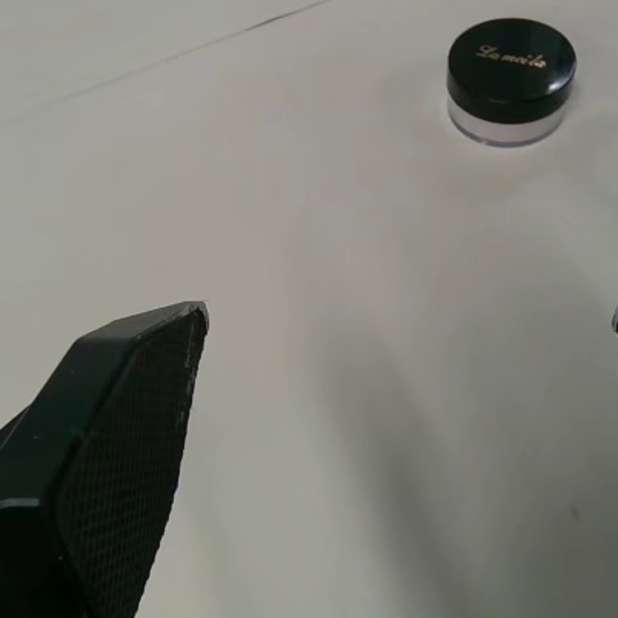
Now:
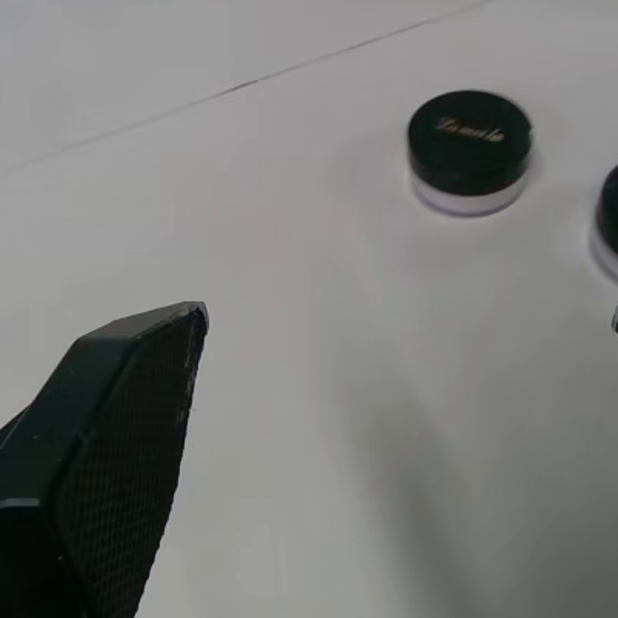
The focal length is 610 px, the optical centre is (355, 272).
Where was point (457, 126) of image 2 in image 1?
[499, 54]
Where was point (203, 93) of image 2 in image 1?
[229, 29]
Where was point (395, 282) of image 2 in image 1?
[439, 211]
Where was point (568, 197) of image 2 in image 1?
[607, 126]
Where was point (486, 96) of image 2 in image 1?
[527, 23]
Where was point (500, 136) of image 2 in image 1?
[542, 62]
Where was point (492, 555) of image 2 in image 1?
[552, 466]
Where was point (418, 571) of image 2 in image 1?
[479, 483]
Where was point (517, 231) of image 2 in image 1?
[558, 160]
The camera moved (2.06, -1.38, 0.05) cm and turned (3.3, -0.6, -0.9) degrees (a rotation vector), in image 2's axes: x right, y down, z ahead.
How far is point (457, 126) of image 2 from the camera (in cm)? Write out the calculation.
Match in image 1: (499, 54)
Lens distortion: small
Corrected for the turn = (499, 54) rotated by (-3.3, 0.6, 0.9) degrees = (506, 95)
Parallax in x = 506 − 457 = 49 px
Pixels from centre = 506 − 355 = 151 px
Depth = (focal length × move right − pixels from centre × move ahead) ÷ parallax = (610 × 2.06 − 151 × 0.05) ÷ 49 = (1256.6 − 7.55) ÷ 49 = 1249.05 ÷ 49 = 25.5 cm
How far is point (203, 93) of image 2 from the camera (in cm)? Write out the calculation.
Match in image 1: (229, 29)
Lens distortion: small
Corrected for the turn = (229, 29) rotated by (-3.3, 0.6, 0.9) degrees = (242, 67)
Parallax in x = 242 − 203 = 39 px
Pixels from centre = 242 − 355 = -113 px
Depth = (focal length × move right − pixels from centre × move ahead) ÷ parallax = (610 × 2.06 − (-113) × 0.05) ÷ 39 = (1256.6 − (-5.65)) ÷ 39 = 1262.25 ÷ 39 = 32.4 cm
